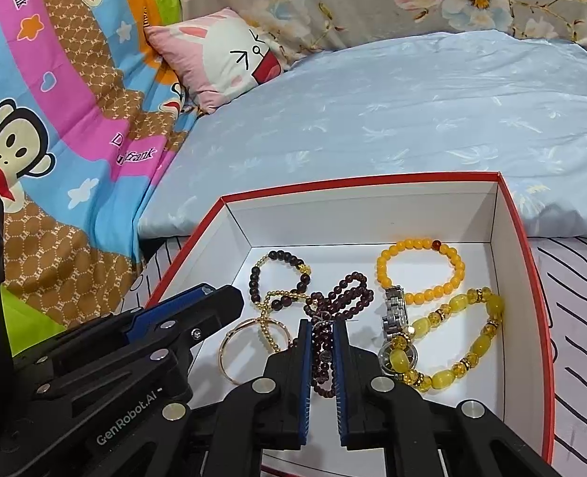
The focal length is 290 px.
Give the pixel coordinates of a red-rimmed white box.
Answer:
(528, 270)

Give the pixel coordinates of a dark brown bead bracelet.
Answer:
(256,277)

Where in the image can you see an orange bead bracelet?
[420, 296]

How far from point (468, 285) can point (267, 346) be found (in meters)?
0.150

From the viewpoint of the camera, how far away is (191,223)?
1.038ft

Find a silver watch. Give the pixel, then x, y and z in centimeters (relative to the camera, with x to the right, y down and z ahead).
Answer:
(394, 317), at (6.3, 4.9, 17.0)

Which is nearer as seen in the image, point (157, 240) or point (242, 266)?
point (242, 266)

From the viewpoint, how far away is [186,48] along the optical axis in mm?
645

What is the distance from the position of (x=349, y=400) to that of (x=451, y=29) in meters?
0.998

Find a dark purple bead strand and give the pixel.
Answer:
(345, 294)

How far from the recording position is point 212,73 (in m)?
0.694

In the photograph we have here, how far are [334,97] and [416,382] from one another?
457 mm

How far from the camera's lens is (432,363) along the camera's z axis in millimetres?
148

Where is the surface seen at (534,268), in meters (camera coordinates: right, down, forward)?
(0.110, 0.012, 0.100)

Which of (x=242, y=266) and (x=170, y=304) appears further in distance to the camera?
(x=242, y=266)

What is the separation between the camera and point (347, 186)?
8.18 inches

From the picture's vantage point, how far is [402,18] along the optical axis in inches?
26.02

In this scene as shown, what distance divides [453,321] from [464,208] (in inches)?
3.19

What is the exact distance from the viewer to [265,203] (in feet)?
0.806

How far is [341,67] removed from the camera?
663mm

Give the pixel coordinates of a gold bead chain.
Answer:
[265, 321]

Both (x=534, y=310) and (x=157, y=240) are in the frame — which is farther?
(x=157, y=240)

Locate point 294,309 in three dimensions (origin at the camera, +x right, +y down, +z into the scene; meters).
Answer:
(0.000, 0.054, 0.218)
